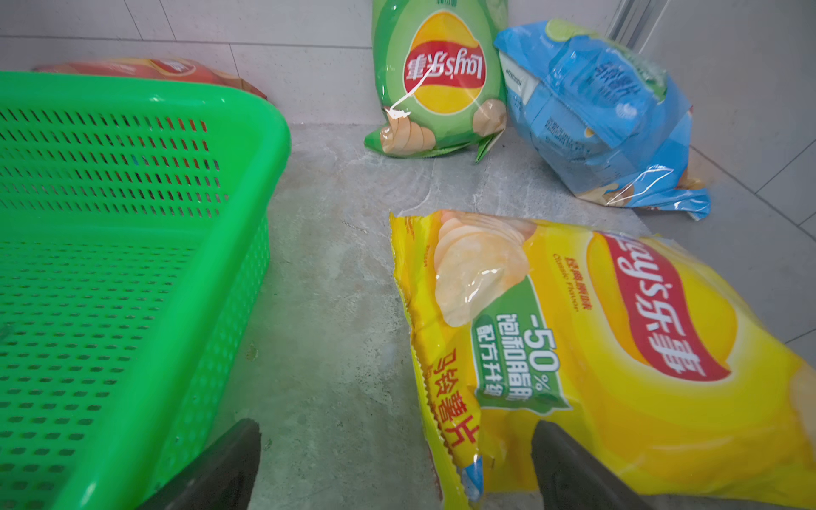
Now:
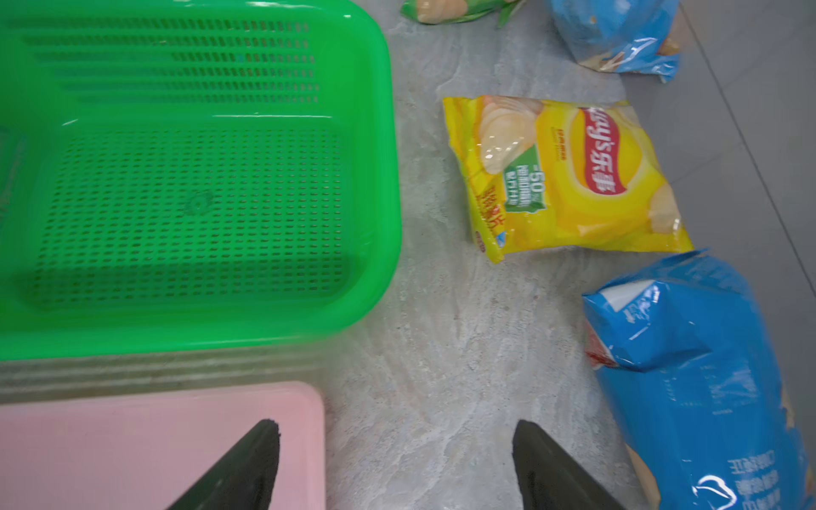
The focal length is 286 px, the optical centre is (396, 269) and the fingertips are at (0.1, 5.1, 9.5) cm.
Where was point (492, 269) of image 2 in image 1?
out of view
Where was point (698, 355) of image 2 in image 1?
out of view
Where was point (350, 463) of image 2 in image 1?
out of view
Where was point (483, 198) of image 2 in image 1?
[435, 373]
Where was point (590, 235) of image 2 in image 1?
[686, 473]
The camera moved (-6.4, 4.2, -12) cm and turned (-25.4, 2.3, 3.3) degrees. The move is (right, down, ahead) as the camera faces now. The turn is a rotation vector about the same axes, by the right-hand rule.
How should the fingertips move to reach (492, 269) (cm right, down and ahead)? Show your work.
Match in image 1: out of view, so can't triangulate
Estimated depth ≈ 29.2 cm
Right of the camera = (x − centre x) × depth / focal length = (492 − 396) × 29.2 / 286 = 9.8 cm
Down from the camera = (y − centre y) × depth / focal length = (269 − 269) × 29.2 / 286 = 0.0 cm
Offset = (right, down, depth) − fingertips = (9.8, 0.0, 29.2) − (0.1, 5.1, 9.5) = (9.7, -5.1, 19.7) cm
Would closing now pinch that exact spot? no
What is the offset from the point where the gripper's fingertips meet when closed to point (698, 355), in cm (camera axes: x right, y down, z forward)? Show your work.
Match in image 1: out of view, so can't triangulate
Estimated depth ≈ 19.3 cm
Right of the camera ≈ 20.5 cm
Down from the camera ≈ 5.4 cm
Offset = (right, down, depth) − fingertips = (20.5, 5.4, 19.3) − (0.1, 5.1, 9.5) = (20.4, 0.3, 9.8) cm
Would closing now pinch that exact spot? no
